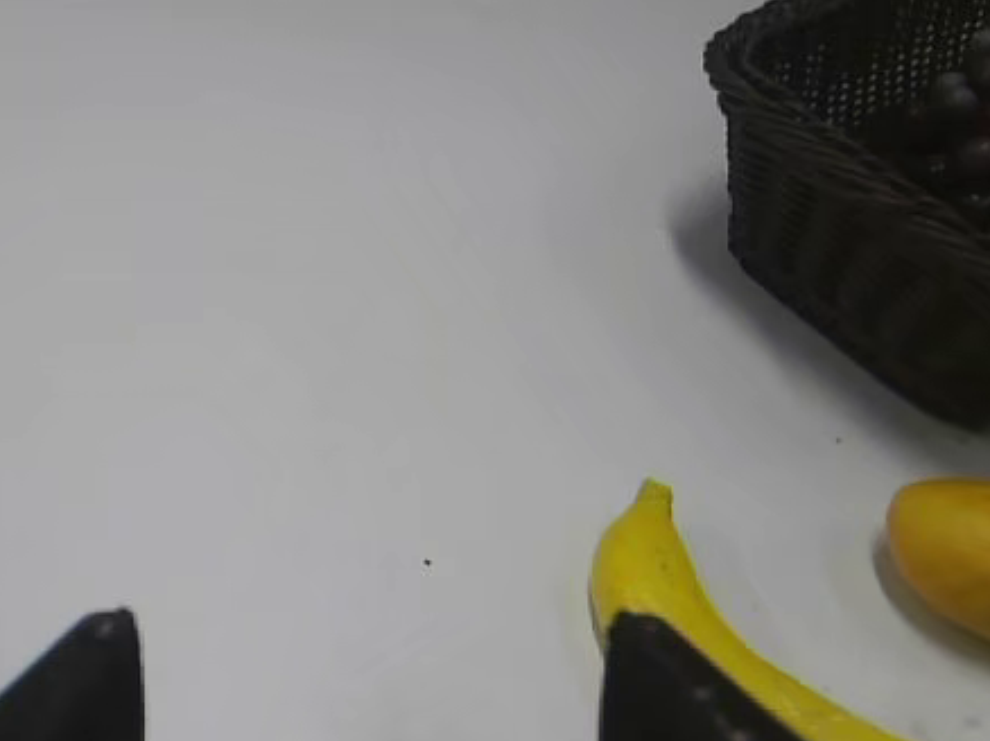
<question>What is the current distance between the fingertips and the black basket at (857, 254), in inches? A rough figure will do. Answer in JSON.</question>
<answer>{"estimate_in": 14}</answer>
